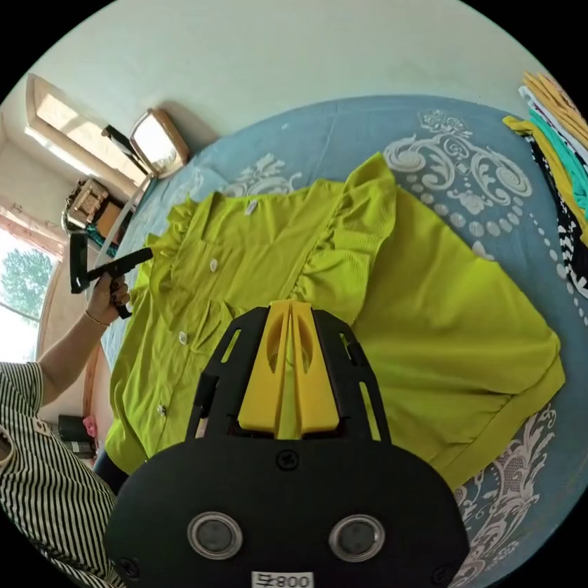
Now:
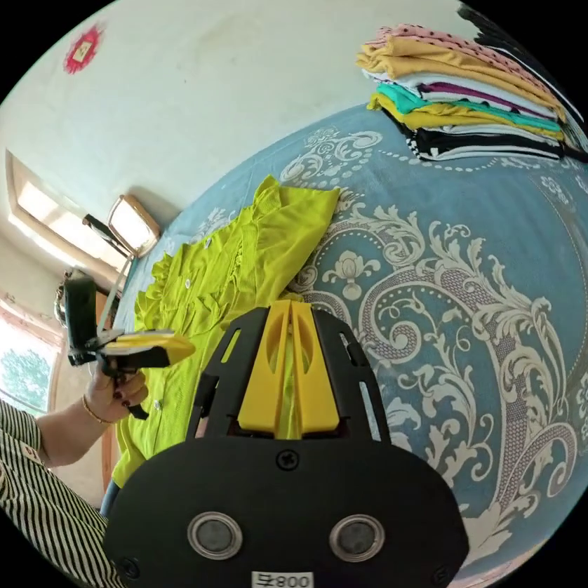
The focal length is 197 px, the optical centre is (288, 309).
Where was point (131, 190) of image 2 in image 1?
[163, 104]
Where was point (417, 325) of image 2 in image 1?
[466, 496]
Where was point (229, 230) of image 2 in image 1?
[290, 208]
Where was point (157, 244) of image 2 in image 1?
[182, 170]
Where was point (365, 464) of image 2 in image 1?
on the gripper
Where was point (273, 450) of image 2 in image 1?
on the gripper
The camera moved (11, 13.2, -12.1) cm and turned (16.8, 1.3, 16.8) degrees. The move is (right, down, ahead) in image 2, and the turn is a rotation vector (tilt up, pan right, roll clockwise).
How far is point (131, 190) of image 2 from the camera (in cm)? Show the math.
Same point in image 1: (163, 104)
Lens distortion: too large to triangulate
Estimated depth ≈ 84.9 cm
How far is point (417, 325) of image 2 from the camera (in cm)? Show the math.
Same point in image 1: (466, 496)
Lens distortion: too large to triangulate
Estimated depth ≈ 16.1 cm
